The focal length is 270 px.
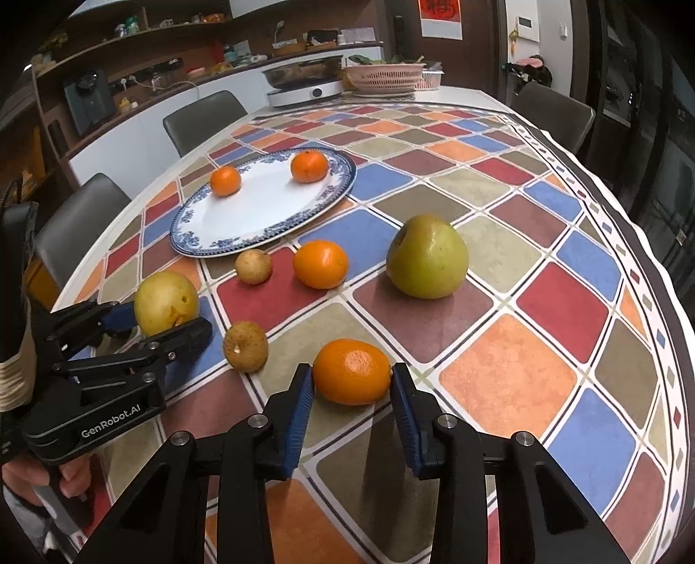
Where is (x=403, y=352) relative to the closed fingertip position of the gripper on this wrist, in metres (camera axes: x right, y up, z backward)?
(0.027, 0.007, -0.014)

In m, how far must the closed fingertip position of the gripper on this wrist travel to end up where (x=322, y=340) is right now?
0.033

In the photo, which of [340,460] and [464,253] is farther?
[464,253]

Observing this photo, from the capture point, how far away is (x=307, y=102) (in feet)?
2.075

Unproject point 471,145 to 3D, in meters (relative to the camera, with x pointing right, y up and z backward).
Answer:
(0.178, 0.227, -0.321)

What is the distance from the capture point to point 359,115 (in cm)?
46.6

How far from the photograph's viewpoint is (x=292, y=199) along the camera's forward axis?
10.01 inches

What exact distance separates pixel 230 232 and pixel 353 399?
0.663ft

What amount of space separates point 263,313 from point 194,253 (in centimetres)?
10.2

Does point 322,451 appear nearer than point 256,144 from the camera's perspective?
Yes

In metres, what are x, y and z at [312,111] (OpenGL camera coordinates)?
(-0.099, 0.478, -0.556)

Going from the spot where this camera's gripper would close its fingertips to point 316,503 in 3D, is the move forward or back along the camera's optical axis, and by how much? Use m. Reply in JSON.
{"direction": "back", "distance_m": 0.031}

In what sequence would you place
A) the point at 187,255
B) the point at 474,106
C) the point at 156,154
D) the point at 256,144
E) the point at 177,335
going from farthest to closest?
the point at 156,154
the point at 474,106
the point at 256,144
the point at 187,255
the point at 177,335

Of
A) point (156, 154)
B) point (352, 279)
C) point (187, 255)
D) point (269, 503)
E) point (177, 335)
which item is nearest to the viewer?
point (269, 503)

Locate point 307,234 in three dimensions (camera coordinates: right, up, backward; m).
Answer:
(-0.037, 0.054, -0.218)

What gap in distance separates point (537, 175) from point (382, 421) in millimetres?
347

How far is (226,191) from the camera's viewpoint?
0.913 feet

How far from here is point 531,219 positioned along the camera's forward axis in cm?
20.4

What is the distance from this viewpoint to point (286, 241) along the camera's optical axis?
0.705ft

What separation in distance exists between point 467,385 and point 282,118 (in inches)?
28.11

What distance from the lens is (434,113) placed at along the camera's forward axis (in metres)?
0.454

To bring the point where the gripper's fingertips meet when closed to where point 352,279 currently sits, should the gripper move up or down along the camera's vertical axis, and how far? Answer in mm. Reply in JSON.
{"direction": "up", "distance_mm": 50}

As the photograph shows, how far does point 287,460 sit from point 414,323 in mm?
110

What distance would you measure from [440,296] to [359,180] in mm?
179

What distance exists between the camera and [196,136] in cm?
69.0

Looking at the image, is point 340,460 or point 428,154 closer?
point 340,460

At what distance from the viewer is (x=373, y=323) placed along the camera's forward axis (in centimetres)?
15.7
